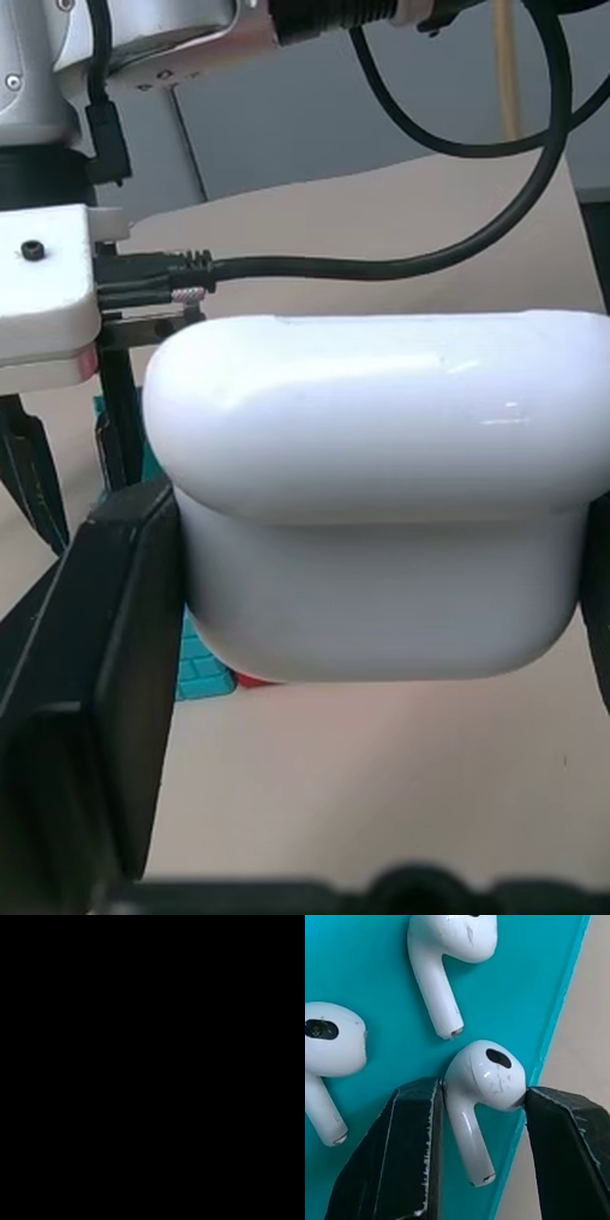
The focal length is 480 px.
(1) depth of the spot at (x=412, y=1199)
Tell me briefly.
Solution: Depth: 0.06 meters.
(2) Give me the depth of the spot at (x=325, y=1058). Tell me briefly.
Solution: Roughly 0.09 meters.
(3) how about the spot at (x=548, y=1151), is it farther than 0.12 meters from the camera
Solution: nope
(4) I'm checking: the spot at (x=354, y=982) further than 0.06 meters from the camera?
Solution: yep
